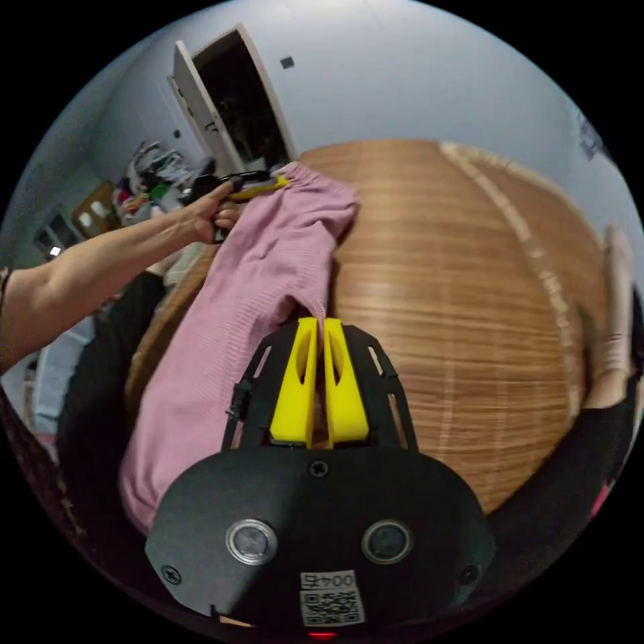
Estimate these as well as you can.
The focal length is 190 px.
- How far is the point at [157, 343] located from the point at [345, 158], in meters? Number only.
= 1.063
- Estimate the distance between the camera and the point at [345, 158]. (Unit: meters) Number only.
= 0.696
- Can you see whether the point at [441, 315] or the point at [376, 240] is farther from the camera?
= point at [376, 240]
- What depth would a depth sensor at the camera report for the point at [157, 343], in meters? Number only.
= 0.363
